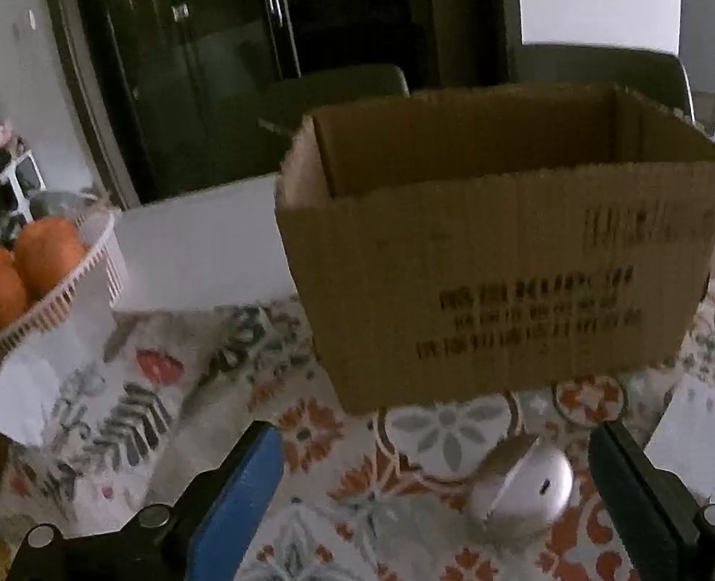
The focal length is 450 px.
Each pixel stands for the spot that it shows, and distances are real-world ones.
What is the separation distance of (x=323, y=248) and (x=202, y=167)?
1.640 m

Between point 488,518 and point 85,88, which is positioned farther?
point 85,88

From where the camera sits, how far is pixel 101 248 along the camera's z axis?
1.394ft

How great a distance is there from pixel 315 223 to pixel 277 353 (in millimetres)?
176

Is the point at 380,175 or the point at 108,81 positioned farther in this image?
the point at 108,81

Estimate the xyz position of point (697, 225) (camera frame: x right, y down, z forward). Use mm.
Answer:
(171, -36, 178)

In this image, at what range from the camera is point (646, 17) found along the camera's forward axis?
105.6 cm

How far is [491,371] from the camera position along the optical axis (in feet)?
0.831

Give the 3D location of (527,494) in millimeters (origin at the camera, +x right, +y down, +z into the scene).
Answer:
(78, 98, 186)

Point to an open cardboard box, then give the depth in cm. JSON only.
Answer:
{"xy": [505, 248], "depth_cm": 19.5}

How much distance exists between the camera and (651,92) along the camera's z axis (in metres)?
0.648

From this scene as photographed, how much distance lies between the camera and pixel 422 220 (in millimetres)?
187

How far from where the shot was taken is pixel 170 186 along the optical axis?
169.6 cm

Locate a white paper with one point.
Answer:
(24, 386)

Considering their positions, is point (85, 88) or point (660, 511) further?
point (85, 88)

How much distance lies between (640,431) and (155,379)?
0.316 m

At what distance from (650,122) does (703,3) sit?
330.9 cm

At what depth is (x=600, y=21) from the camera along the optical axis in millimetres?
1097

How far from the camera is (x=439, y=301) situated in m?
0.217
